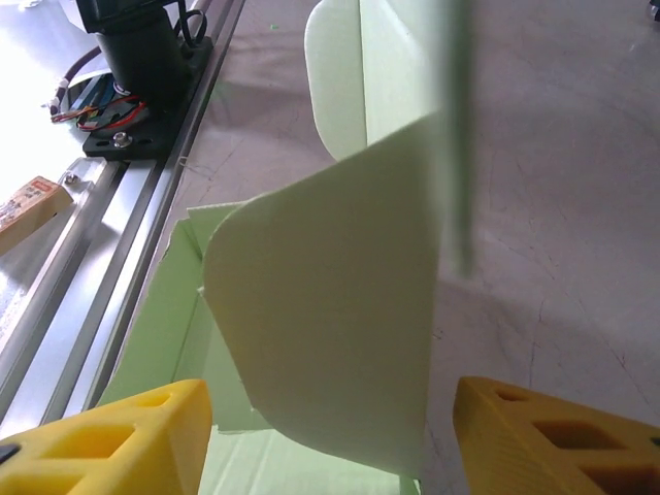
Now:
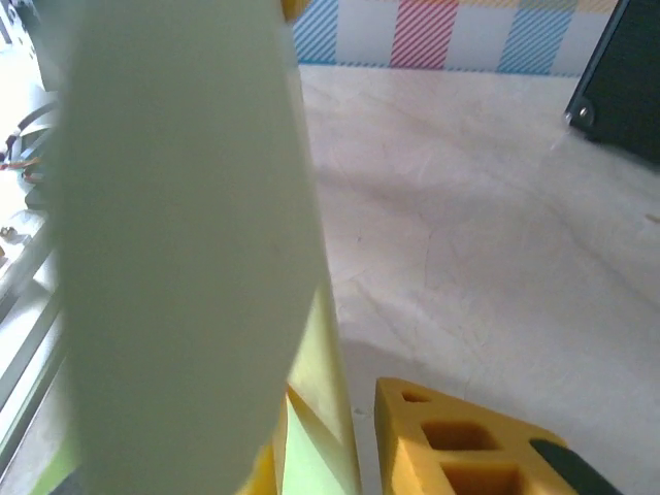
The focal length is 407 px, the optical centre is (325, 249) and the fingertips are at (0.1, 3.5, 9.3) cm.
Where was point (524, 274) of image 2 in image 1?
[601, 190]
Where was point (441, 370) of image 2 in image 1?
[513, 292]
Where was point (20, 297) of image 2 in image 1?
[92, 241]
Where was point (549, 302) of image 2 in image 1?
[630, 218]
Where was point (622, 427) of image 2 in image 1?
out of view
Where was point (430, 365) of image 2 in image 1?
[500, 287]
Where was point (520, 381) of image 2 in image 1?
[600, 300]
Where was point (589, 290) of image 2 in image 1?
out of view
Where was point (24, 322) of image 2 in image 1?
[100, 262]
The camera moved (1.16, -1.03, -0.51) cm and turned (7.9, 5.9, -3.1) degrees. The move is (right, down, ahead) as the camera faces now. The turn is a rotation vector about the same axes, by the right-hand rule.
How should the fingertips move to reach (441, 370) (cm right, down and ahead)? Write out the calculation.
Same point in image 1: (513, 292)
Lens distortion: small
Without the rotation = (513, 292) rotated by (-7.9, -5.9, 3.1) degrees = (464, 356)
Disparity in x = 464 - 441 = 23 px
Pixels from centre = 464 - 325 = 139 px
Depth = (focal length · move right - pixels from centre · move ahead) / disparity = (407 · 1.16 - 139 · (-0.51)) / 23 = (472.12 - (-70.89)) / 23 = 543.01 / 23 = 23.6 cm
Right of the camera = (x - centre x) · depth / focal length = (441 - 325) · 23.6 / 407 = 6.7 cm
Down from the camera = (y - centre y) · depth / focal length = (370 - 249) · 23.6 / 407 = 7.0 cm
From the fingertips = (right, down, depth) - fingertips = (6.7, 7.0, 23.6) - (0.1, 3.5, 9.3) = (6.6, 3.5, 14.3) cm
Would closing now pinch that exact spot? no
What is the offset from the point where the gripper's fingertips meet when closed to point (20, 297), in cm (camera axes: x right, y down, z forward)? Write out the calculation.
Same point in image 1: (92, 241)
Lens distortion: small, but the shift is too small to rely on once the turn is undone
Depth ≈ 25.5 cm
Right of the camera ≈ -19.4 cm
Down from the camera ≈ 3.1 cm
From the fingertips = (right, down, depth) - fingertips = (-19.4, 3.1, 25.5) - (0.1, 3.5, 9.3) = (-19.5, -0.4, 16.2) cm
Would closing now pinch that exact spot? no
